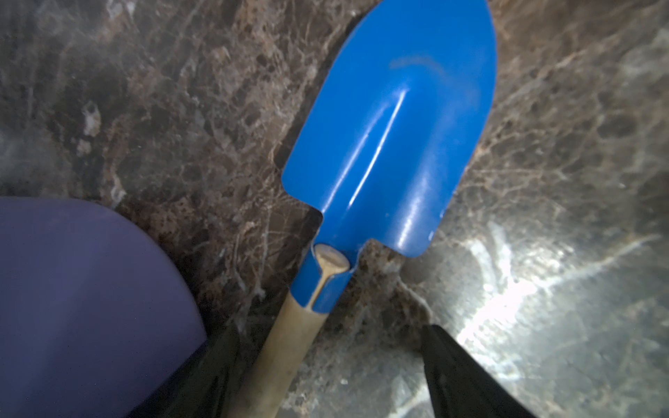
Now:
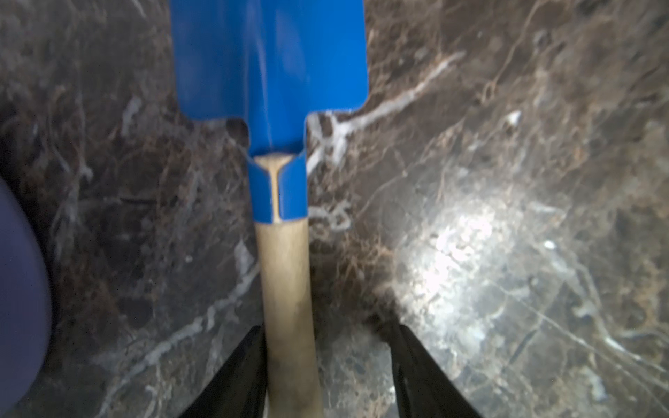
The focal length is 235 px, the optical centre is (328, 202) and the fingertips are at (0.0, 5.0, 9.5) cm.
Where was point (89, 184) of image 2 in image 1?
[260, 303]
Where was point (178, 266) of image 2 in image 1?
[332, 387]
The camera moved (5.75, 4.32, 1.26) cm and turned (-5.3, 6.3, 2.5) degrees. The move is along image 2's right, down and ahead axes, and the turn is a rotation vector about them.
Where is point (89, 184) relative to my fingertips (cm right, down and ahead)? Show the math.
In image 1: (260, 303)
Lens distortion: small
With the camera's turn undone = (260, 303) rotated by (5.3, -6.3, -2.5) degrees = (238, 285)
Disparity in x = 238 - 89 = 149 px
Pixels from centre = 238 - 328 = -90 px
Depth = (focal length * move right - pixels from centre * move ahead) / disparity = (235 * 5.75 - (-90) * 1.26) / 149 = (1351.25 - (-113.4)) / 149 = 1464.65 / 149 = 9.8 cm
Right of the camera = (x - centre x) * depth / focal length = (89 - 328) * 9.8 / 235 = -10.0 cm
Down from the camera = (y - centre y) * depth / focal length = (184 - 202) * 9.8 / 235 = -0.8 cm
From the fingertips = (right, down, depth) - fingertips = (-10.0, -0.8, 9.8) - (0.0, 5.0, 9.5) = (-10.0, -5.8, 0.3) cm
Between the fingers? no
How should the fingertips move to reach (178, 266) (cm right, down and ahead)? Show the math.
In image 1: (332, 387)
Lens distortion: small
With the camera's turn undone = (332, 387) rotated by (5.3, -6.3, -2.5) degrees = (314, 355)
Disparity in x = 314 - 178 = 136 px
Pixels from centre = 314 - 328 = -14 px
Depth = (focal length * move right - pixels from centre * move ahead) / disparity = (235 * 5.75 - (-14) * 1.26) / 136 = (1351.25 - (-17.64)) / 136 = 1368.89 / 136 = 10.1 cm
Right of the camera ~ -6.5 cm
Down from the camera ~ 2.6 cm
From the fingertips = (right, down, depth) - fingertips = (-6.5, 2.6, 10.1) - (0.0, 5.0, 9.5) = (-6.5, -2.4, 0.6) cm
Between the fingers? no
